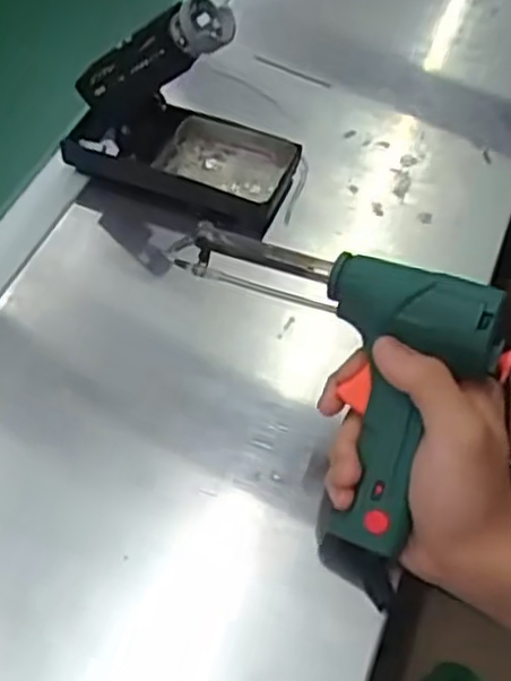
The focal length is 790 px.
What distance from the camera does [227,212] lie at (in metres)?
0.59

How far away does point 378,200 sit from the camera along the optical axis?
625 millimetres

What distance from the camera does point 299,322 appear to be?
1.748ft

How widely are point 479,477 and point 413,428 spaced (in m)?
0.04

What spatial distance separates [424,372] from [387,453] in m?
0.04

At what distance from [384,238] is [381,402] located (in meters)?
0.22

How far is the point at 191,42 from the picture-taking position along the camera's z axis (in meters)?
0.53

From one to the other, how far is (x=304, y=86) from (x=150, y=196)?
199 mm

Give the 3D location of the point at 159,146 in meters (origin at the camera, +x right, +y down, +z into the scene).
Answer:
(-0.076, -0.151, 0.623)

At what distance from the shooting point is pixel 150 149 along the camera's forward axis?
0.62 meters

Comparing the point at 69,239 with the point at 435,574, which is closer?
the point at 435,574

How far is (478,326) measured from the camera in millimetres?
395

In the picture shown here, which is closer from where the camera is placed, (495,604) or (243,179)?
(495,604)

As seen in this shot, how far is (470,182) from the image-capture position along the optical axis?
2.146ft

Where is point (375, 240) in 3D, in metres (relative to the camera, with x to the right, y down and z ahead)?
(0.085, -0.072, 0.599)

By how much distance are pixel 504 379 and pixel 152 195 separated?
30.7cm

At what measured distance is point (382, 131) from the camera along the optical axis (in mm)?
673

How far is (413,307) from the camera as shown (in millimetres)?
409

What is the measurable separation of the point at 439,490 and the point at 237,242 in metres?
0.18

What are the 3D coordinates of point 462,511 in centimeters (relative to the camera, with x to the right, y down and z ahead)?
(9.6, 8.1, 38.5)
